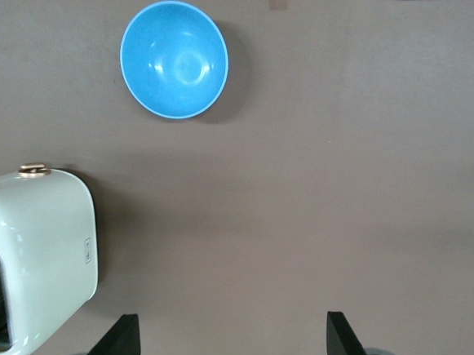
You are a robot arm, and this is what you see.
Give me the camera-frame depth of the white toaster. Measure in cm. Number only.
39
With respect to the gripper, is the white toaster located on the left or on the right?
left
